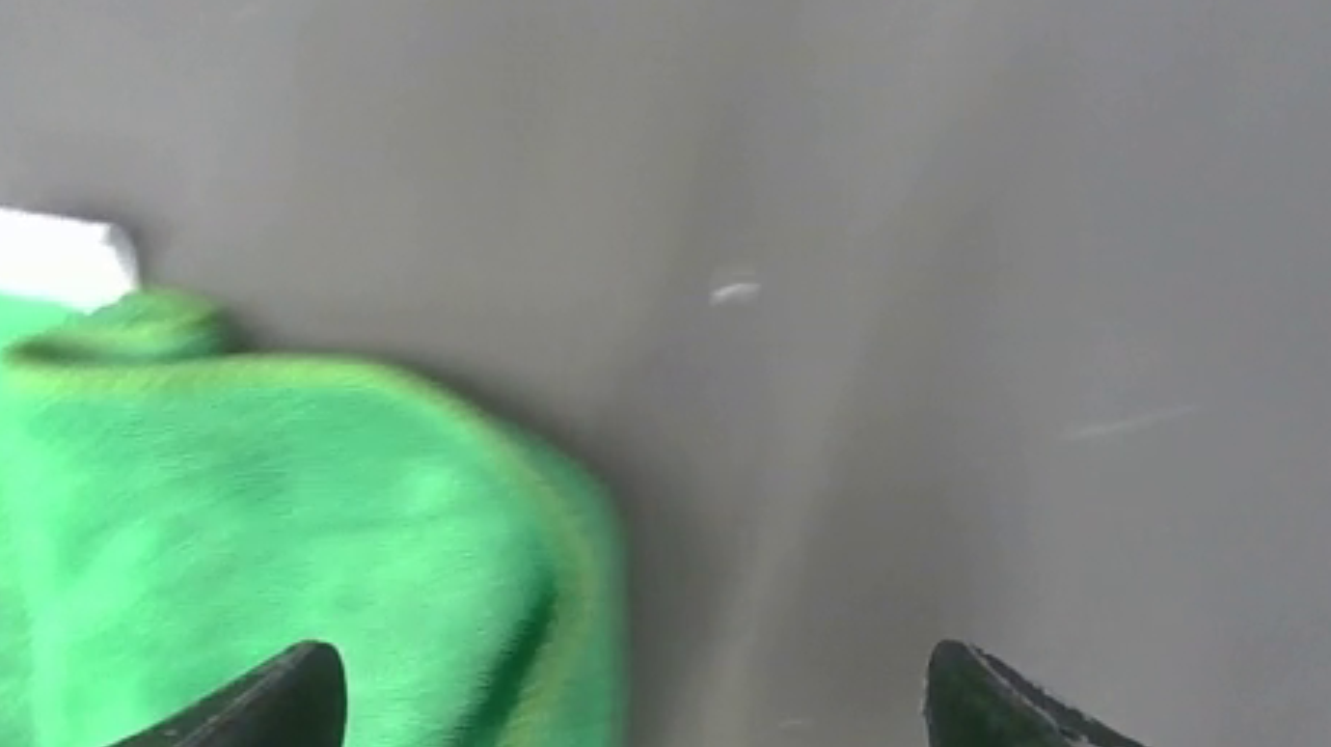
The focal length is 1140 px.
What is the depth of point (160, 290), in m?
0.22
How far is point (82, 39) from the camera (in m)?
0.22
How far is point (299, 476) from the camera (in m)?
0.22
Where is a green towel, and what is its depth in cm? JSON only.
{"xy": [114, 505], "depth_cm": 20.9}
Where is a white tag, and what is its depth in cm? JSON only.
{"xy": [30, 256], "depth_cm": 21.8}
